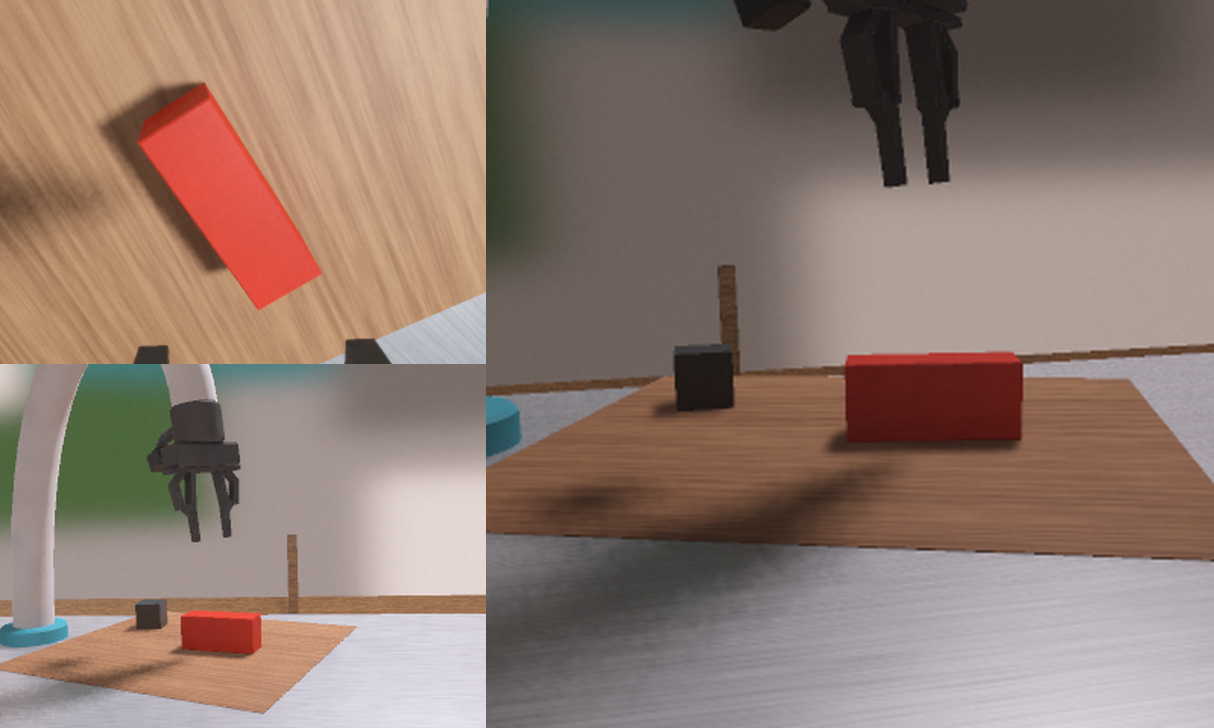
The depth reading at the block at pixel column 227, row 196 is 0.198m.
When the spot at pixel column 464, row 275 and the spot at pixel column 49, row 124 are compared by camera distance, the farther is the spot at pixel column 464, row 275.
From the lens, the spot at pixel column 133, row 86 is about 0.221m away.
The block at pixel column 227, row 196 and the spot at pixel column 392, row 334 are 0.156m apart.
